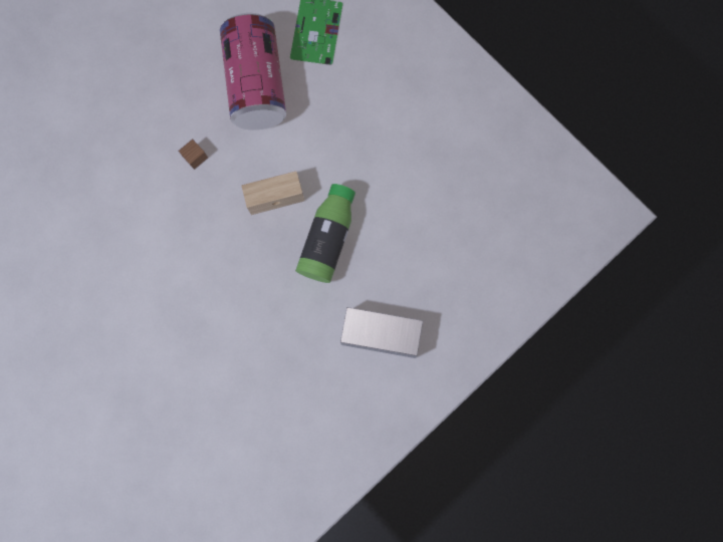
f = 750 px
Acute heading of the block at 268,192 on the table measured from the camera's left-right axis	15 degrees
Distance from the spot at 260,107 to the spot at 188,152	106 mm
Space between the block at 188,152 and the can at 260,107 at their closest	47 mm
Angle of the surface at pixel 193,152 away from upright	89 degrees
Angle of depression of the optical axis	79 degrees
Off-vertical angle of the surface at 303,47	90 degrees
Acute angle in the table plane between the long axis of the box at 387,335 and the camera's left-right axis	10 degrees
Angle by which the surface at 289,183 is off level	0 degrees
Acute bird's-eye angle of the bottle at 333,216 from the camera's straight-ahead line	22 degrees
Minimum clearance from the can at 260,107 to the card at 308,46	22 mm
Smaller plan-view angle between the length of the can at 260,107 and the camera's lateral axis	82 degrees
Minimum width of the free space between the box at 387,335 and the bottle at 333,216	36 mm
